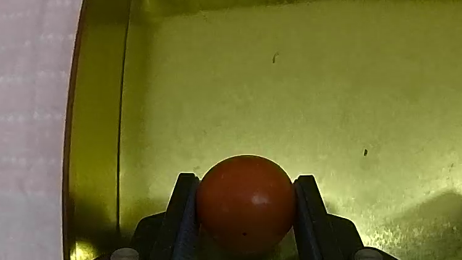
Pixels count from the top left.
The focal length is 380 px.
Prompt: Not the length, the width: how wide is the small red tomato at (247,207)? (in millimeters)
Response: 29 millimeters

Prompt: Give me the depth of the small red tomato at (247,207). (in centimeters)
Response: 10.0 centimeters

